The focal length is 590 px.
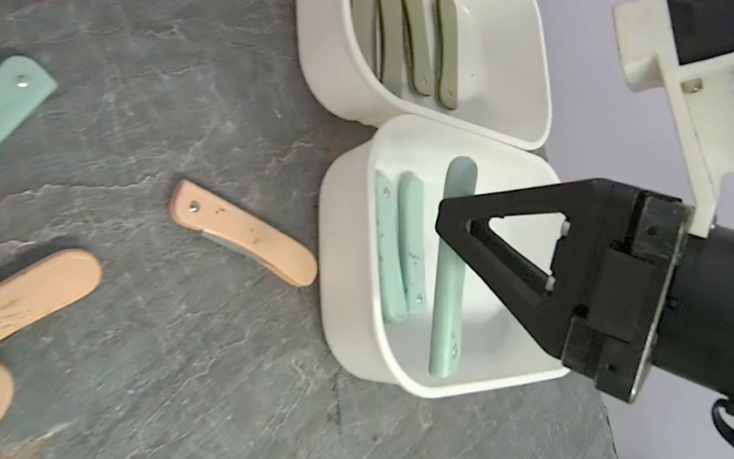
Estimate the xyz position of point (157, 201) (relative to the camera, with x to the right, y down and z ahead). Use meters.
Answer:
(-0.111, -0.015, 0.315)

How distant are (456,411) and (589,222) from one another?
28.8 centimetres

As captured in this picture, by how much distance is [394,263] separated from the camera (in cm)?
41.2

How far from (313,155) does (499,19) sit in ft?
0.802

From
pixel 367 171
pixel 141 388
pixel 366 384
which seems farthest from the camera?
pixel 366 384

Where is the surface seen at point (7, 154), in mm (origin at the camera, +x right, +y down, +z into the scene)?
(-164, -33, 269)

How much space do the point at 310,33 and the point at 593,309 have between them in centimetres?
25.3

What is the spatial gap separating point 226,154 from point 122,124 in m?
0.062

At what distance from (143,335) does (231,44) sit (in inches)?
6.75

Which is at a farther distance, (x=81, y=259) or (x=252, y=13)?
(x=252, y=13)

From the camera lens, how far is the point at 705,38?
205mm

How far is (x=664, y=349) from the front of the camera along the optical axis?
20.6cm

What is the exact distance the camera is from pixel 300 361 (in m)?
0.368

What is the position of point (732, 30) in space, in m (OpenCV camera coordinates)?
(0.129, -0.066, 0.201)

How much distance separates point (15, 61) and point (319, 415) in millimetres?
246

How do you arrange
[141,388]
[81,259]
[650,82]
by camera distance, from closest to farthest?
[650,82] → [81,259] → [141,388]

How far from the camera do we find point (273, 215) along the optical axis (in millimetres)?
368

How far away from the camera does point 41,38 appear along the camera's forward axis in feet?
0.934

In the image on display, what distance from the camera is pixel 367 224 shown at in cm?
33.4

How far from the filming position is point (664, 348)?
0.206m

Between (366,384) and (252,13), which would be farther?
(366,384)

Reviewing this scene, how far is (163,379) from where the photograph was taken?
1.006 ft

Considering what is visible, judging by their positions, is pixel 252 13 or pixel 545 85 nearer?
pixel 252 13
